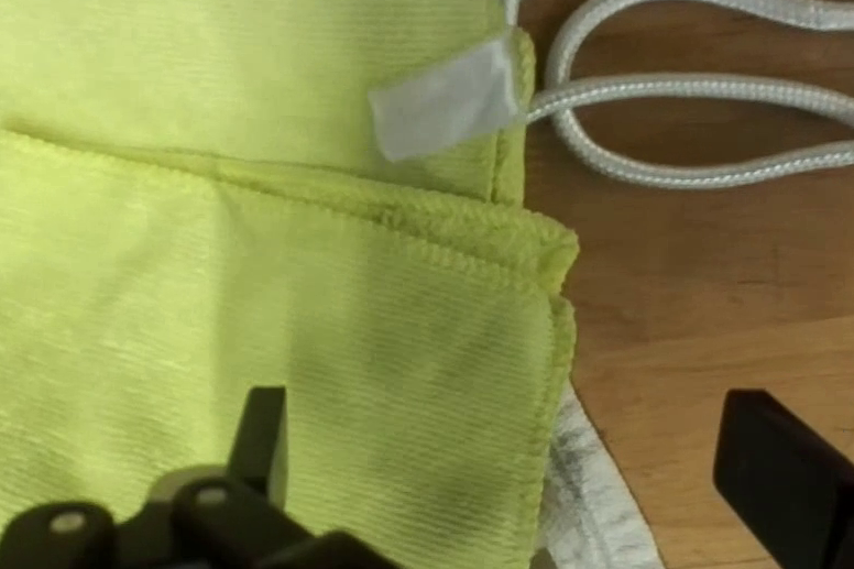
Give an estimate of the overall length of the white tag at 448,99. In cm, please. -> ~3.3 cm
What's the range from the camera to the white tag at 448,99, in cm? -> ~18.4 cm
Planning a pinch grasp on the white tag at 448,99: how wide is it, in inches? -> ~0.7 in
